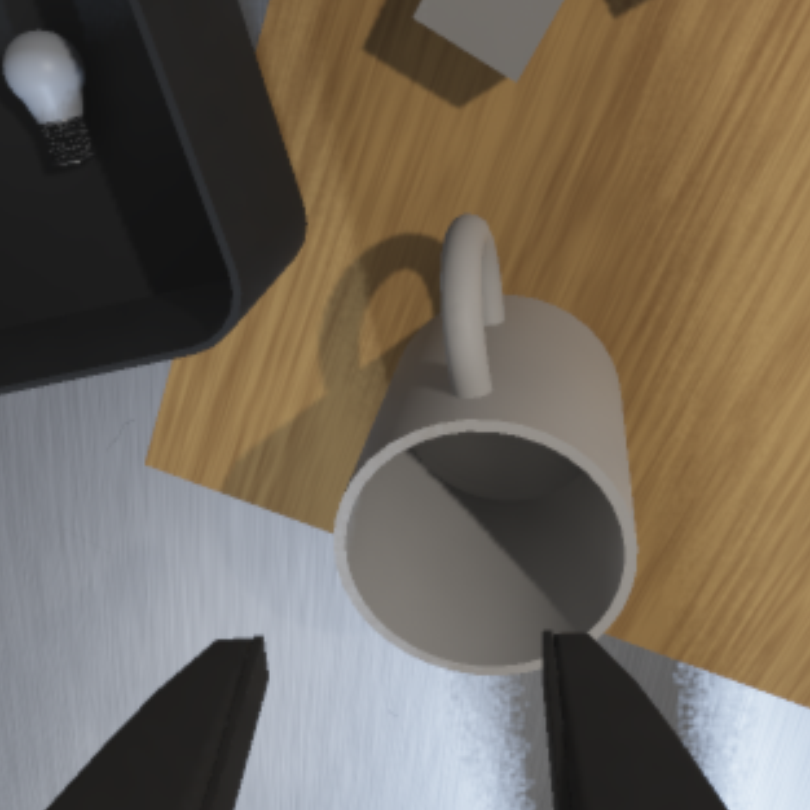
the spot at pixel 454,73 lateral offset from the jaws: right by 4 mm
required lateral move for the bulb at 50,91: left
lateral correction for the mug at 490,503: right
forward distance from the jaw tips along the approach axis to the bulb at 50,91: 177 mm
